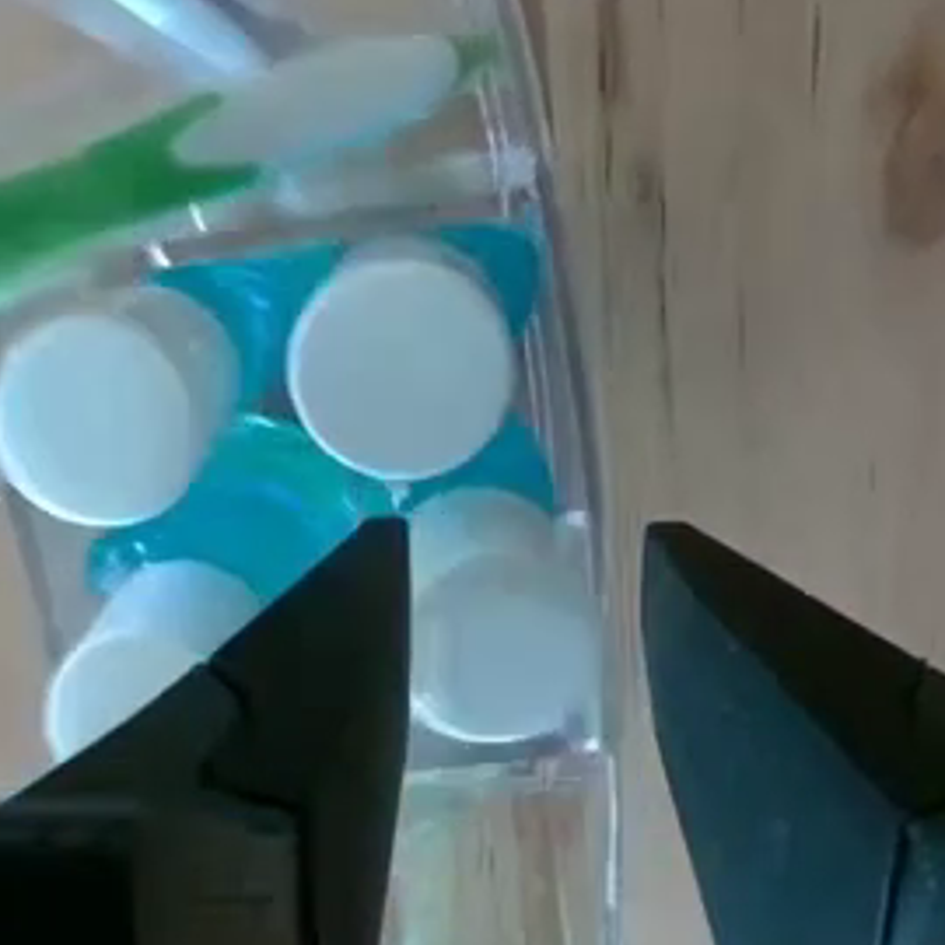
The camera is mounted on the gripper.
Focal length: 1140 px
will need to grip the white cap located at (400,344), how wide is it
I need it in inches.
I'd say 0.9 inches.
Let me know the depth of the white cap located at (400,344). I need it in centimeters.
I'd estimate 11.0 centimeters.
